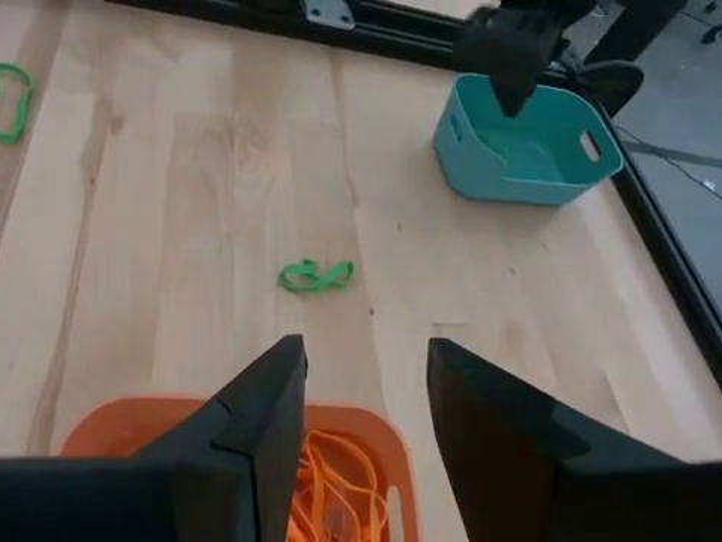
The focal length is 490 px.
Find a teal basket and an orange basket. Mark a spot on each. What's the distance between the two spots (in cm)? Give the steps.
Teal basket: at (519, 160), depth ≈ 47.9 cm
Orange basket: at (131, 420), depth ≈ 22.2 cm
Gap in the image plane ≈ 33.4 cm
Depth gap = 47.9 - 22.2 = 25.7 cm
Distance = √(gap in the image plane² + depth gap²) = √(33.4² + 25.7²) = 42.1 cm
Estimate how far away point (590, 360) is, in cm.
37.3
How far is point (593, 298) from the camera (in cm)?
41.0
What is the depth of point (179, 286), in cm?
31.0
